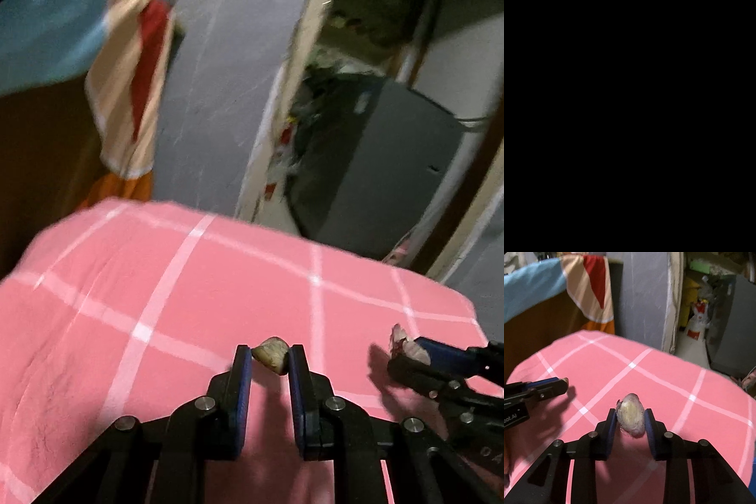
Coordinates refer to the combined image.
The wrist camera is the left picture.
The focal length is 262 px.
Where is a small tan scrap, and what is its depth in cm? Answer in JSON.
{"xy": [273, 360], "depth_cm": 12.1}
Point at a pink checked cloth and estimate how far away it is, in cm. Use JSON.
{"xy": [137, 297], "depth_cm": 13.6}
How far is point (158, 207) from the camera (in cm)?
22.2
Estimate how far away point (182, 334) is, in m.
0.136
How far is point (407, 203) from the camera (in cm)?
99.9
